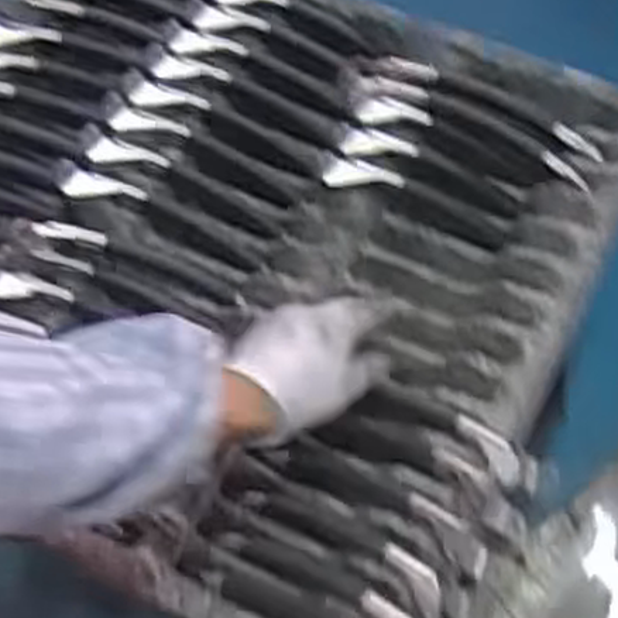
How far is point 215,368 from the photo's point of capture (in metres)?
0.60

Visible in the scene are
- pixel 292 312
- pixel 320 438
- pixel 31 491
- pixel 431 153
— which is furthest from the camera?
pixel 431 153

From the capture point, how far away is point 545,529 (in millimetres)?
738

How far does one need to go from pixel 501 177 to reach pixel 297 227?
175 mm

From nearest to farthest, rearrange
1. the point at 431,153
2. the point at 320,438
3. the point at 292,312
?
1. the point at 292,312
2. the point at 320,438
3. the point at 431,153

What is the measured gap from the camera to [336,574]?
77.0cm

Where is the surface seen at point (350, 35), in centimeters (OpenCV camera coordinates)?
(3.7, -24.2, 100.5)

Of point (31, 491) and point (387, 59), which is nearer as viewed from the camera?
point (31, 491)

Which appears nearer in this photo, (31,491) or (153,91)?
(31,491)

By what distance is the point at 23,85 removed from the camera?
98.7 cm

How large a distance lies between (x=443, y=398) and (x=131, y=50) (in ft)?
1.44

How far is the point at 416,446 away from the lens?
807 mm

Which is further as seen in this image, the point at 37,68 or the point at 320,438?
the point at 37,68

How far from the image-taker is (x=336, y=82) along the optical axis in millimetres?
963

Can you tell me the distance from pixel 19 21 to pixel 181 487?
1.514 feet

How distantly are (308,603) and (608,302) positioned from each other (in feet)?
3.32

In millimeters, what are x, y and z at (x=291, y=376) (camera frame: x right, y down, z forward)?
(-10, 39, 654)

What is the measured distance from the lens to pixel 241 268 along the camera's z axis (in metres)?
0.92

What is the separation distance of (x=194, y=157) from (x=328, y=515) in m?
0.33

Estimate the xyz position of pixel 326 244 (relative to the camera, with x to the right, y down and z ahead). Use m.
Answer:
(0.014, -0.050, 0.889)

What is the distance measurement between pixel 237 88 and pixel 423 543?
16.97 inches

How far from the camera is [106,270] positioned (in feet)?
2.90

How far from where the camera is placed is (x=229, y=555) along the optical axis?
31.81 inches
